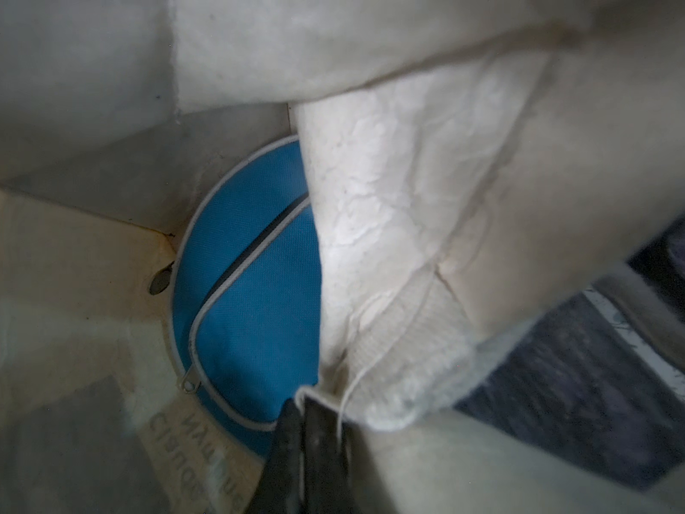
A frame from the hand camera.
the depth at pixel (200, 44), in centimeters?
roughly 7.3cm
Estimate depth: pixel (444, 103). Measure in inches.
roughly 2.6in
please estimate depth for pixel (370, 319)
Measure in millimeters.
roughly 95mm
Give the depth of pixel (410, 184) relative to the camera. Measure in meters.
roughly 0.077m
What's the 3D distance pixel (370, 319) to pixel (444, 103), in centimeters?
roughly 6.0cm
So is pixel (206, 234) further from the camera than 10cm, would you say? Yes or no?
yes
